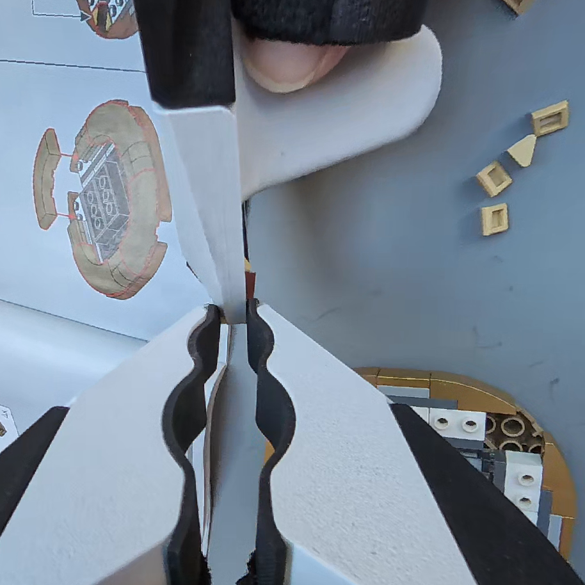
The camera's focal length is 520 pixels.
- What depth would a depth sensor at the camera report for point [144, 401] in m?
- 0.092 m
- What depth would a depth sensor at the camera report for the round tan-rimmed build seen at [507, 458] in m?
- 0.161 m
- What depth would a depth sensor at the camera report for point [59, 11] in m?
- 0.191 m
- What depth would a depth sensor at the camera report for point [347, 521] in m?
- 0.071 m
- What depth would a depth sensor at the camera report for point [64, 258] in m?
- 0.214 m
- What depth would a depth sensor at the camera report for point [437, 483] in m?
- 0.079 m
